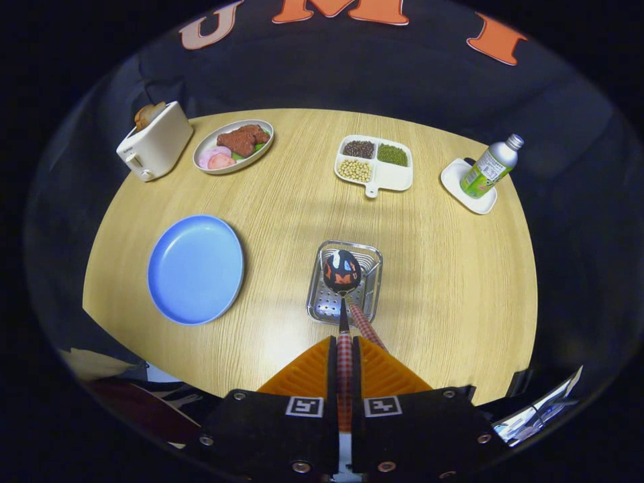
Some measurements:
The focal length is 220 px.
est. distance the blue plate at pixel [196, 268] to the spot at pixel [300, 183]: 262 millimeters
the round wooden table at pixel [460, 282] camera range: 316 millimeters
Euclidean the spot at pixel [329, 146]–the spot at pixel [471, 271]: 417 millimeters
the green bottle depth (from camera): 278 millimeters
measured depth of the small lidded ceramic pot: no small lidded ceramic pot visible
